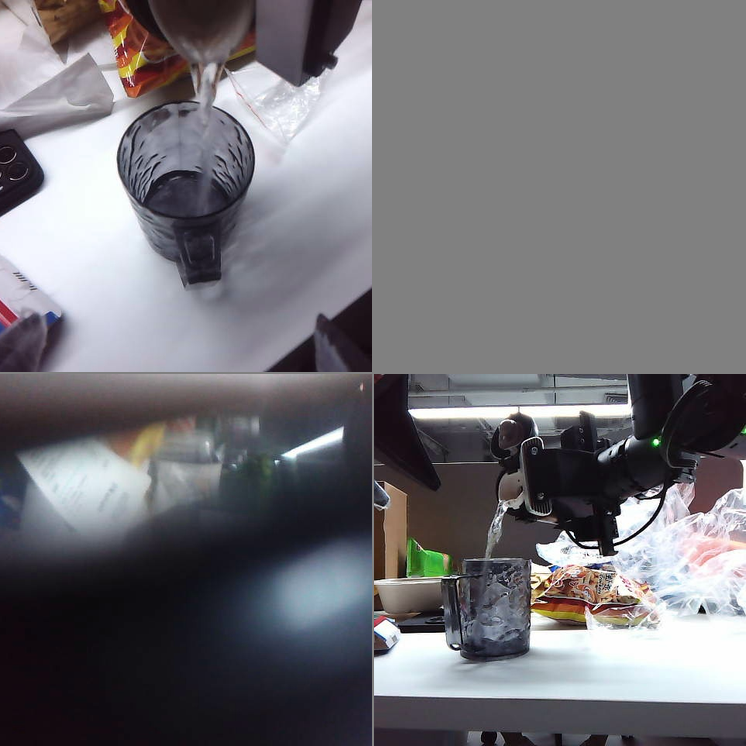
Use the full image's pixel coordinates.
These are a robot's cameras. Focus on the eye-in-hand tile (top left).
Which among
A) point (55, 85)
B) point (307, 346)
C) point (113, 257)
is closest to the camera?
point (307, 346)

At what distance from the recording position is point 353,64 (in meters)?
0.35

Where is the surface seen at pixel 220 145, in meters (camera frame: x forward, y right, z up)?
(0.235, 0.023, 0.027)

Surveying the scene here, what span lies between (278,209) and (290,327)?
89 millimetres

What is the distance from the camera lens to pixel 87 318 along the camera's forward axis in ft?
0.82

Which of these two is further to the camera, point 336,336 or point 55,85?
point 55,85

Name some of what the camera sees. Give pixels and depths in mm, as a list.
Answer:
- desk [358, 163]: 301 mm

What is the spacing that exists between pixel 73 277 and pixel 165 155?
110 millimetres

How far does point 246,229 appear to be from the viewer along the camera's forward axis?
27.5 cm

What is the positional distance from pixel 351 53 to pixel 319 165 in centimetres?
14.6

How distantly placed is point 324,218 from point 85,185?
0.20 meters

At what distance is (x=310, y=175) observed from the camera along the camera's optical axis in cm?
29.7

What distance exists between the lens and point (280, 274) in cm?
26.0

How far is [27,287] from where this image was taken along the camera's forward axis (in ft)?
0.81

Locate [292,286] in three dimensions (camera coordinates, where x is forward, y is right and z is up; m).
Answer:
(0.256, 0.078, -0.074)

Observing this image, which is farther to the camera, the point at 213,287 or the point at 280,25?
the point at 213,287

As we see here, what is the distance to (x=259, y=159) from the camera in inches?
11.95

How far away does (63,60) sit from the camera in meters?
0.35
